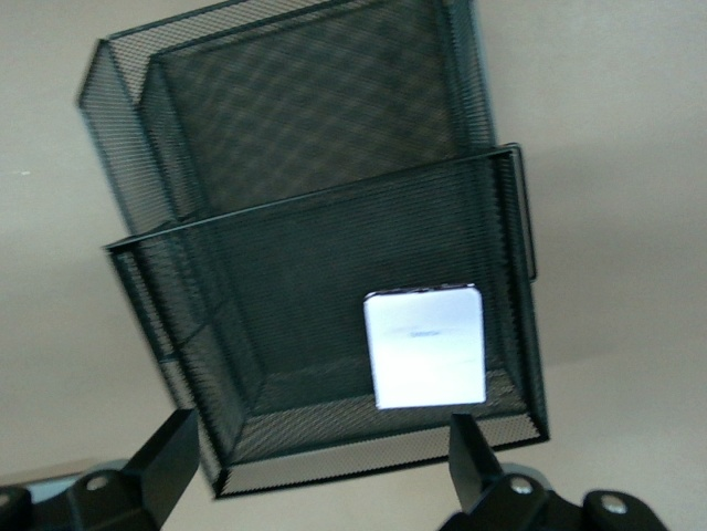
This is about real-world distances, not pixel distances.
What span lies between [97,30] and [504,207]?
0.366 m

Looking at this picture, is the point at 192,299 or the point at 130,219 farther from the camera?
the point at 192,299

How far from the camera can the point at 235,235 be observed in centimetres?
40.7

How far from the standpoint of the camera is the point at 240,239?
40.8 cm

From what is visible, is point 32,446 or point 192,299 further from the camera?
point 32,446

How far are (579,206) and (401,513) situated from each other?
40.0cm

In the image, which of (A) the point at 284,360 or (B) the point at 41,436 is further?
(B) the point at 41,436

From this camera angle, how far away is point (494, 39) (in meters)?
0.356

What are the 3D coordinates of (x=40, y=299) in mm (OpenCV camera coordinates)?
(-325, 33, 436)

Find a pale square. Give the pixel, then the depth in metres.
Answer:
(425, 347), 0.281 metres

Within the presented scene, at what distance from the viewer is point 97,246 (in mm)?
418

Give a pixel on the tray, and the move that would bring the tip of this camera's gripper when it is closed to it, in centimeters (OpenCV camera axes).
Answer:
[199, 333], offset (-11.5, -0.7, 17.9)

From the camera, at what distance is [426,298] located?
0.889ft

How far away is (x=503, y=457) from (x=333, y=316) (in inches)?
10.15

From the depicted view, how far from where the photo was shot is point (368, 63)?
0.362 m

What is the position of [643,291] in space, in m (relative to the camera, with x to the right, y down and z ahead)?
(0.283, 0.024, 0.418)

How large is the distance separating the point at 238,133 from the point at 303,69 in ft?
0.262

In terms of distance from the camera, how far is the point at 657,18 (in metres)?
0.348

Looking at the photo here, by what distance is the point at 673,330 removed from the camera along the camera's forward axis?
429 mm
